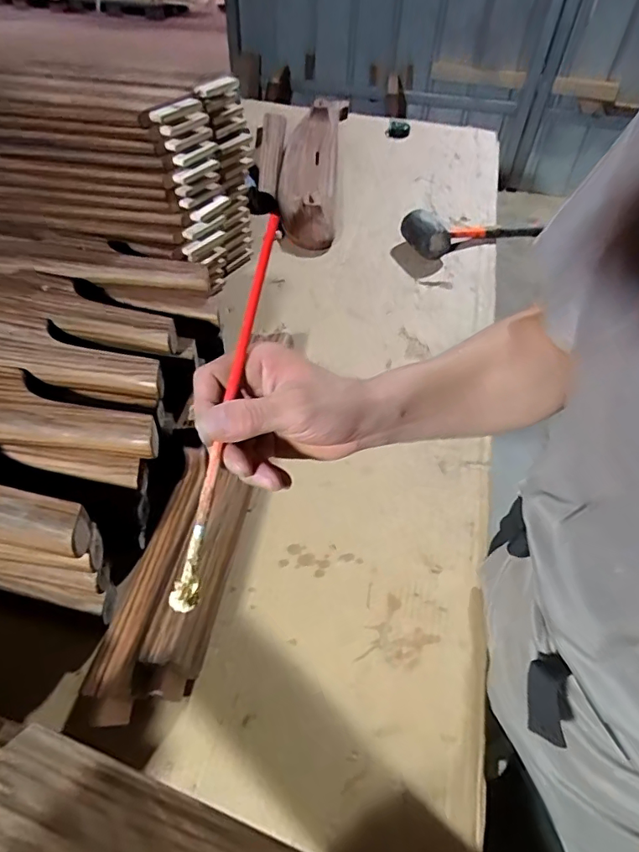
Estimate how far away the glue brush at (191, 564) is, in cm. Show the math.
Edge pixels: (277, 216), (173, 612)
Real size across the line of sight ≈ 25.1 cm
Apparent size = √((277 − 173)² + (612 − 216)²) = 409 px
Focal length ≈ 510 px
Depth = focal length × real size ÷ apparent size = 510 × 25.1 ÷ 409 = 31.3 cm
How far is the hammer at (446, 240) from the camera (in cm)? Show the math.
Edge pixels: (404, 217), (538, 236)
Real size across the line of sight ≈ 29.3 cm
Apparent size = √((538 − 404)² + (236 − 217)²) = 135 px
Depth = focal length × real size ÷ apparent size = 510 × 29.3 ÷ 135 = 110.7 cm
